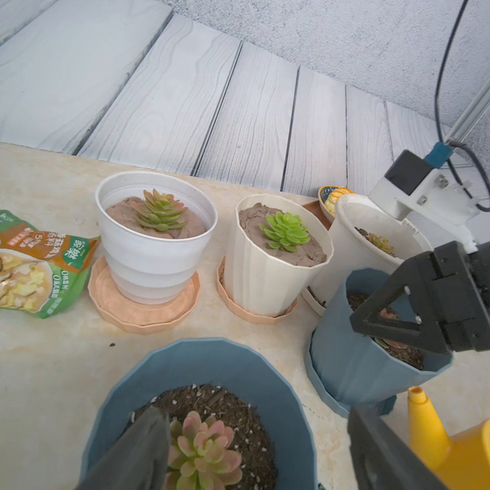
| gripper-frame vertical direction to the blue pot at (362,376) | down |
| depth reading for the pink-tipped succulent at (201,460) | 185 millimetres |
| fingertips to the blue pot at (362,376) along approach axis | 148 millimetres |
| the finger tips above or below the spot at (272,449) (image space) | above |
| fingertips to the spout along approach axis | 107 millimetres |
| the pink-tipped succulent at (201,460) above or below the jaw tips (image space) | below |
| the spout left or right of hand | right |
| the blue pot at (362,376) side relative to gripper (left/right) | right |
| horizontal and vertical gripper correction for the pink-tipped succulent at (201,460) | left by 33 millimetres; down by 108 millimetres |
